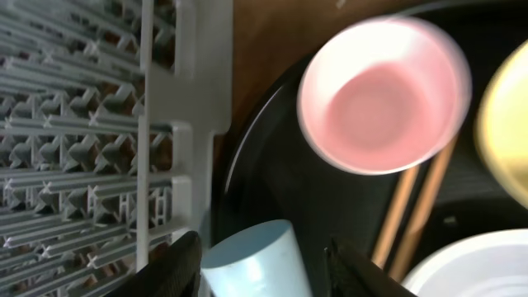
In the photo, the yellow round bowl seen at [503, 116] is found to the right of the gripper.
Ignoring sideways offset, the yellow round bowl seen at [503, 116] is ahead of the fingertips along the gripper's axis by 0.097 meters.
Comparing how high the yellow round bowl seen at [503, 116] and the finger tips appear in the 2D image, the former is higher.
